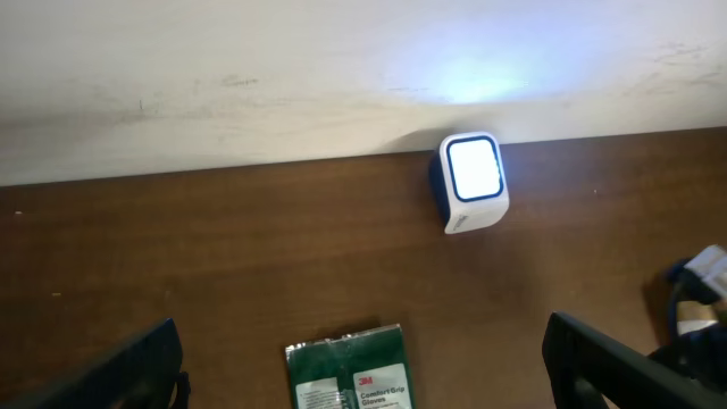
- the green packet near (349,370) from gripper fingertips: 14.9 in
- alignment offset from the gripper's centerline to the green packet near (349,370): left by 0.8 in; down by 11.7 in
